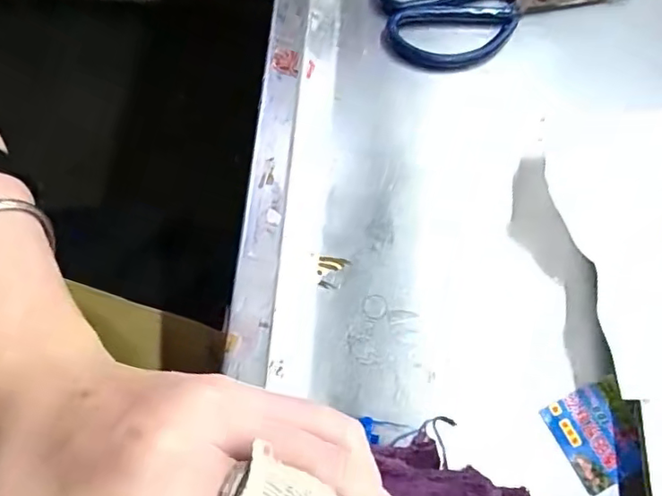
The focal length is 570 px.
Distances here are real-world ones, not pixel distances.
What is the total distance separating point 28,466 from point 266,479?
80 mm

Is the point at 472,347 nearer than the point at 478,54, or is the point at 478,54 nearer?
the point at 472,347

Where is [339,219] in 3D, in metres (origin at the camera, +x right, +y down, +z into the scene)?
(0.005, -0.016, 0.324)

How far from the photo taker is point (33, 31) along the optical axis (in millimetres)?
1242

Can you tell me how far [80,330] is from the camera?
0.765ft

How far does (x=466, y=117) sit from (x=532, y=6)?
10.2cm

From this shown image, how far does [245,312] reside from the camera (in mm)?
298

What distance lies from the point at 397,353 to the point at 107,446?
16.4 centimetres

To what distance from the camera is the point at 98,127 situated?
4.528 ft

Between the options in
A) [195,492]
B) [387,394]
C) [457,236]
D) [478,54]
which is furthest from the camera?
[478,54]

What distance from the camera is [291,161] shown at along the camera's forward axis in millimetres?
337

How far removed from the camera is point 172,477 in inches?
6.31

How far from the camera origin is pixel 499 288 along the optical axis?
13.24 inches

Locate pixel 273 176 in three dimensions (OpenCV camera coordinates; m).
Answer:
(-0.033, -0.041, 0.330)

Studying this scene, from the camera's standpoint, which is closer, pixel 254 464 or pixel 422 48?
pixel 254 464

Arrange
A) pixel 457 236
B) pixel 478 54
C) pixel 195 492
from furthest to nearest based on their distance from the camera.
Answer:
pixel 478 54 > pixel 457 236 > pixel 195 492

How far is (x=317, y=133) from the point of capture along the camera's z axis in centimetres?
34.6

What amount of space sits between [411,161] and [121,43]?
1.107m

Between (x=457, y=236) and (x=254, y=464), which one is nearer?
(x=254, y=464)

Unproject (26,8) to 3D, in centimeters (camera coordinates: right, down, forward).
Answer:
(-65.0, -51.1, 120.7)

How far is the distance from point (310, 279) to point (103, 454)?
15.9 centimetres

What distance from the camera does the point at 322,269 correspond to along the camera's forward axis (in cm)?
31.4
